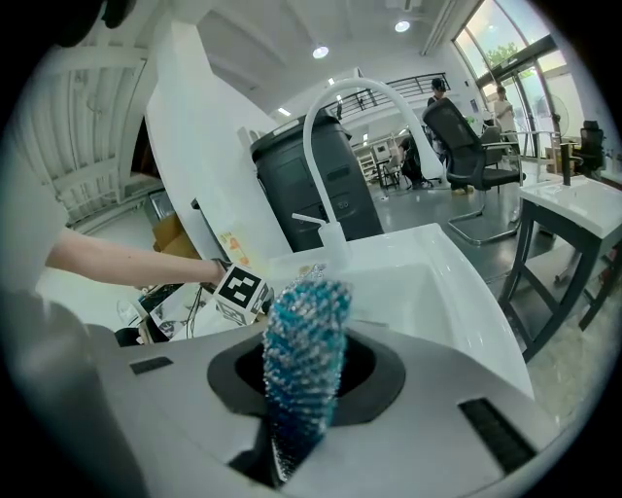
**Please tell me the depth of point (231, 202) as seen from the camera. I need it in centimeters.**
About 54.2 centimeters

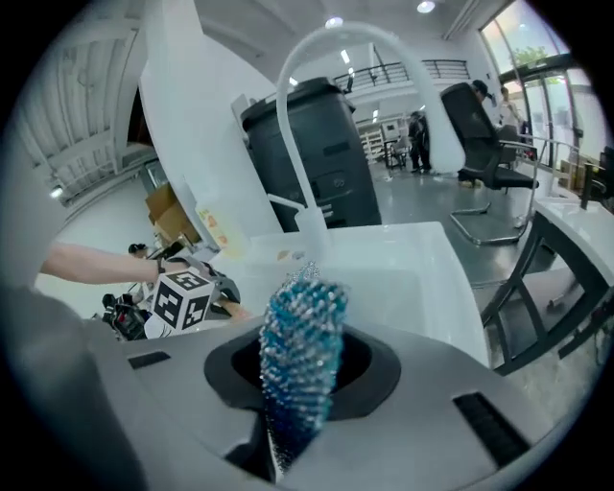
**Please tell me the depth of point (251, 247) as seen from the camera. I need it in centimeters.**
About 49.0 centimeters

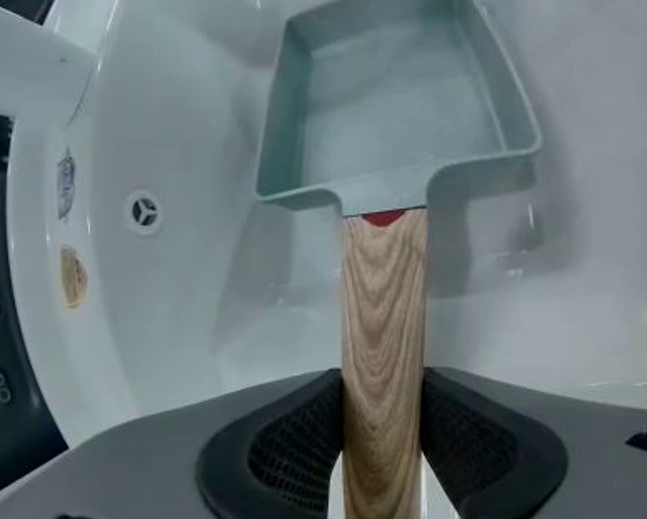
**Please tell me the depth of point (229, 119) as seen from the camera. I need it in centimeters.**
About 19.7 centimeters

